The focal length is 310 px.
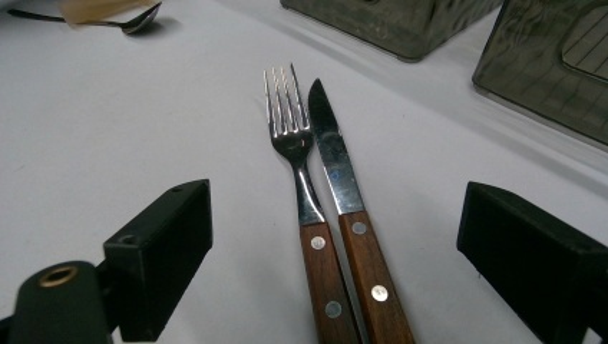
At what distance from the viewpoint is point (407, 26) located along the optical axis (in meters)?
0.200

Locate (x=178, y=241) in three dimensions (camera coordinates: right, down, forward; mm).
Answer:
(-30, 16, 74)

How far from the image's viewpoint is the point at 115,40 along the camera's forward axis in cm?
27.1

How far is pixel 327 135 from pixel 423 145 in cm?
5.2

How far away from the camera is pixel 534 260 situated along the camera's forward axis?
0.226ft

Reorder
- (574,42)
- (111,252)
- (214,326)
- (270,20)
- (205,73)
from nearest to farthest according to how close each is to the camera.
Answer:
(111,252) < (214,326) < (574,42) < (205,73) < (270,20)

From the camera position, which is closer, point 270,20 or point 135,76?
point 135,76

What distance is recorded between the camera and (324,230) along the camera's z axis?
0.131 metres

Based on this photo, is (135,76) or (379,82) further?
(135,76)

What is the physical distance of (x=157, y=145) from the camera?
18.4 centimetres

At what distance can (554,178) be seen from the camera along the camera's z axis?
14.8 cm

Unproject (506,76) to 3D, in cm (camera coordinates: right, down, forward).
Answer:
(11.5, -5.4, 17.4)

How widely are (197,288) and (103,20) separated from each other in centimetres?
29.1

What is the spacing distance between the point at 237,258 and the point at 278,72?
13.8 centimetres

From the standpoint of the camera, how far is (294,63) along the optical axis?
8.89 inches

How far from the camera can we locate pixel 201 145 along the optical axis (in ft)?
0.595

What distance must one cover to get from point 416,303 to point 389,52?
0.570ft

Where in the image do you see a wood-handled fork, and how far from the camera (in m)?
(304, 187), 0.152 m
